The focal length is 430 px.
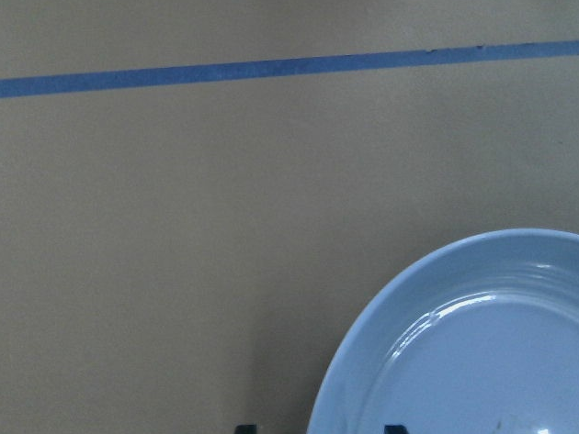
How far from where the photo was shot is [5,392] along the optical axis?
0.163 meters

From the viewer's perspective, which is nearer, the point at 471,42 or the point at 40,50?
the point at 40,50

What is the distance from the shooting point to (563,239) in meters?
0.178

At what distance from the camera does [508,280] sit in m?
0.190

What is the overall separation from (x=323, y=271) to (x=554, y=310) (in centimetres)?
10.7

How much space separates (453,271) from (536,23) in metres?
0.169

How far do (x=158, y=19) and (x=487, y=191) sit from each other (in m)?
0.186

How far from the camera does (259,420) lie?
17.1 centimetres

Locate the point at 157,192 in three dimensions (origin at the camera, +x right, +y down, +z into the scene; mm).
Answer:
(-59, -11, 192)

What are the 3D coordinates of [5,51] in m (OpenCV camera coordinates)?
(-0.134, -0.078, 0.201)

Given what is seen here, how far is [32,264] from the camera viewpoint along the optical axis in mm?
176

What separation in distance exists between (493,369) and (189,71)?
0.196 metres

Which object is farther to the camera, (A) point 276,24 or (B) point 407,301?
(A) point 276,24

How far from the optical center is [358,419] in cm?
17.0

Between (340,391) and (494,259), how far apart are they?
0.086 m

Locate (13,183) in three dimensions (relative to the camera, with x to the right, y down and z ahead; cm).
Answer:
(-11.9, -1.5, 18.5)

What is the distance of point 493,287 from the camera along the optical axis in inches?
7.48

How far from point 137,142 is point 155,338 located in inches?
3.46

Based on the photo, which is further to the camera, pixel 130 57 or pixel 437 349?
pixel 130 57

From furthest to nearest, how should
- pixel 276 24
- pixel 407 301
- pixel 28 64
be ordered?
pixel 276 24 > pixel 28 64 > pixel 407 301

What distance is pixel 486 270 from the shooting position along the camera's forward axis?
18.6 cm

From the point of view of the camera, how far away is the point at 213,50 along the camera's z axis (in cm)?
21.5

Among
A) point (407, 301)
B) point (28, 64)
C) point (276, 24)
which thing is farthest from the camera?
point (276, 24)
